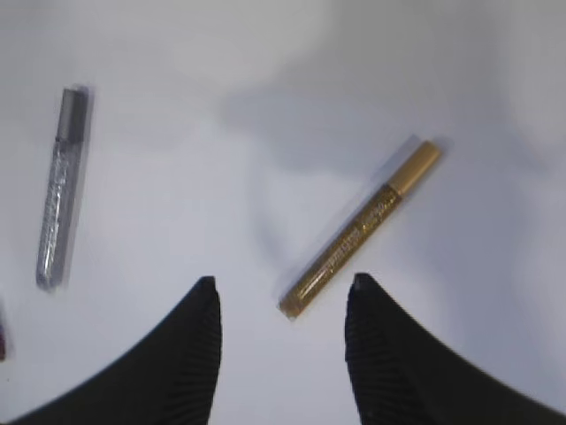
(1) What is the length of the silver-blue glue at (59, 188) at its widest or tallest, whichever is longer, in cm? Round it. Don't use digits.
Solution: Thirteen centimetres.
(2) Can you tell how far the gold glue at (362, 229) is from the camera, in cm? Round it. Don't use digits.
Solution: Twenty-five centimetres.
